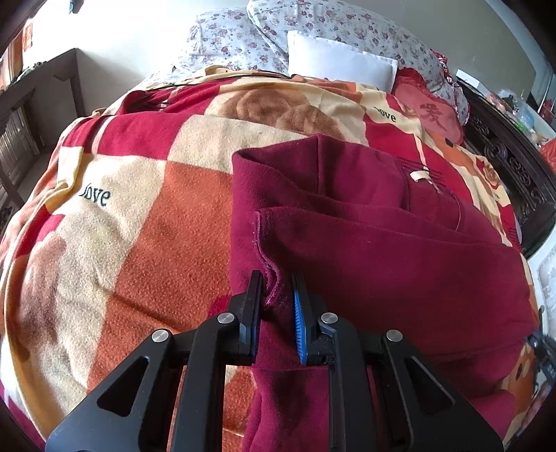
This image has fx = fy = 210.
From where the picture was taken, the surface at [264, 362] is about 10.2 cm away.
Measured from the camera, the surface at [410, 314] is 12.3 cm away.
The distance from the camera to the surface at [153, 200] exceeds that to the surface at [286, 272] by 5.7 cm.
